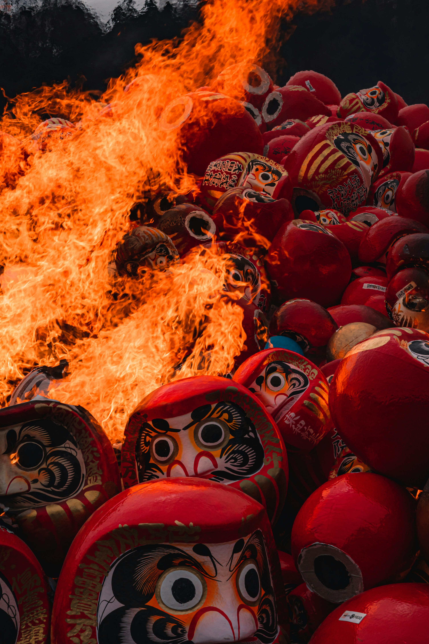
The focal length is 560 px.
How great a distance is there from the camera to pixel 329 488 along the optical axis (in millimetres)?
2514

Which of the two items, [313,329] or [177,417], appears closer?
[177,417]

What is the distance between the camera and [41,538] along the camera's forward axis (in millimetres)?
2520

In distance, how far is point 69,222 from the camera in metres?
5.36

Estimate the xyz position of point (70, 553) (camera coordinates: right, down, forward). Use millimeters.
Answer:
(-535, 861, 2103)

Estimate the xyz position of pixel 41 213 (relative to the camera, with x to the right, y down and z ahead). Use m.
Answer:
(-1.72, -1.08, 5.49)

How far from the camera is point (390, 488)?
2.41 meters

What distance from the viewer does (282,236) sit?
5342mm

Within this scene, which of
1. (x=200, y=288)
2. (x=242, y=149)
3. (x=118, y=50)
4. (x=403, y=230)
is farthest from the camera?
(x=118, y=50)

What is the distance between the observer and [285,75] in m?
21.2

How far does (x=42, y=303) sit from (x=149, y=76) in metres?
3.80

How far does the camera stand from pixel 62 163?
19.9 ft

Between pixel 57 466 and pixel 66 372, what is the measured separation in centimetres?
148

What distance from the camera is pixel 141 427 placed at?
2.73 meters

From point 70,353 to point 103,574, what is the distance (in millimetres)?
2503

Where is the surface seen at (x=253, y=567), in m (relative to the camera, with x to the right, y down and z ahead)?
(0.14, 0.88, 2.06)

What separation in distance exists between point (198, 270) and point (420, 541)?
2878 mm

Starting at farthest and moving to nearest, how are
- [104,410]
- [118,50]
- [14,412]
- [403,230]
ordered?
[118,50] > [403,230] > [104,410] > [14,412]

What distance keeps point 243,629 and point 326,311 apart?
325 cm

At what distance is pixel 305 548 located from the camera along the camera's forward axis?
2340 millimetres

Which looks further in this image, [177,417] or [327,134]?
[327,134]

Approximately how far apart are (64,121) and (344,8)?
16.5m

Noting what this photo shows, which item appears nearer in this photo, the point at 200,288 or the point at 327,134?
the point at 200,288
